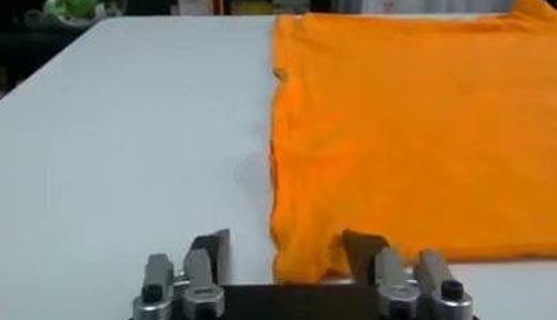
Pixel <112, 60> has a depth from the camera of 19.1 in.
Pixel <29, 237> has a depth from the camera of 9.7 in.
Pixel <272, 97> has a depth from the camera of 15.7 in.
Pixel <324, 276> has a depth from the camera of 8.9 in.
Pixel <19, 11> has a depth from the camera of 70.1 in.
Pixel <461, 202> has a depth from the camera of 10.6 in.
